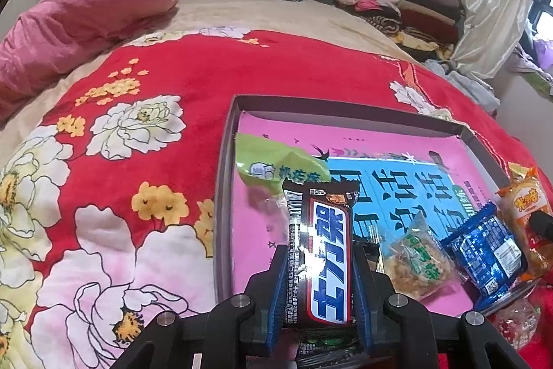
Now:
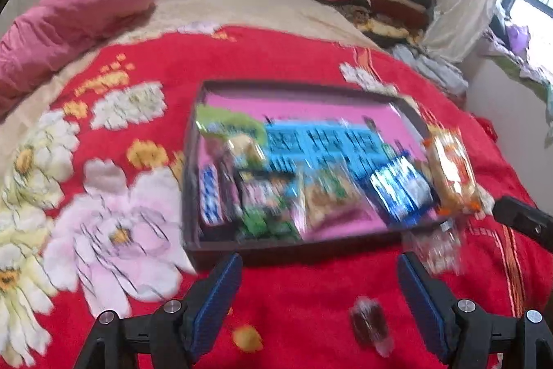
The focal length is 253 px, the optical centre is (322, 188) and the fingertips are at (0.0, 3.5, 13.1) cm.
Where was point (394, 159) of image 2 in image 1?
[482, 216]
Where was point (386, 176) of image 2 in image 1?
[476, 239]
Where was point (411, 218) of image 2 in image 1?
[500, 291]
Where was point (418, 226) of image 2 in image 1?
[505, 299]
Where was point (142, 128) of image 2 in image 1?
[152, 160]
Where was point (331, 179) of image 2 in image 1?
[418, 251]
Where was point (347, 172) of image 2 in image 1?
[430, 234]
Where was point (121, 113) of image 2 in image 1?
[125, 134]
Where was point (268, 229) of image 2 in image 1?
[348, 336]
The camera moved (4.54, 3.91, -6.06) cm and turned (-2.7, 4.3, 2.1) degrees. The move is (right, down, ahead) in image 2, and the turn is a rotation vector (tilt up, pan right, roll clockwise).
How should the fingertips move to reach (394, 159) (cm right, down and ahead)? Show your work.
Match in image 1: (482, 216)
Lens distortion: too large to triangulate
Depth: about 24.8 cm
Right of the camera: about 7.4 cm
Down from the camera: about -2.9 cm
From the fingertips = (right, down, depth) - fingertips = (7.4, -2.9, 24.8) - (0.0, 3.5, 13.1) = (7.4, -6.4, 11.7) cm
Would the fingertips close on that exact spot? no
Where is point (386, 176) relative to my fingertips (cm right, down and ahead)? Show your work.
Match in image 1: (476, 239)
Lens distortion: too large to triangulate
Depth: about 23.7 cm
Right of the camera = (x - centre x) * depth / focal length = (386 - 322) * 23.7 / 253 = 6.0 cm
Down from the camera = (y - centre y) * depth / focal length = (176 - 188) * 23.7 / 253 = -1.1 cm
From the fingertips = (right, down, depth) - fingertips = (6.0, -1.1, 23.7) - (0.0, 3.5, 13.1) = (6.0, -4.6, 10.6) cm
Would the fingertips close on that exact spot? no
